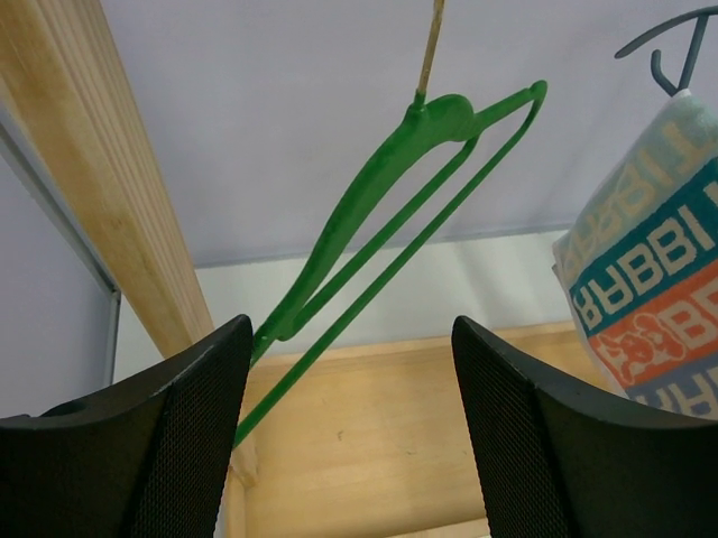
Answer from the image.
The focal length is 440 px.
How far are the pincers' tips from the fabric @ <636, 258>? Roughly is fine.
37 cm
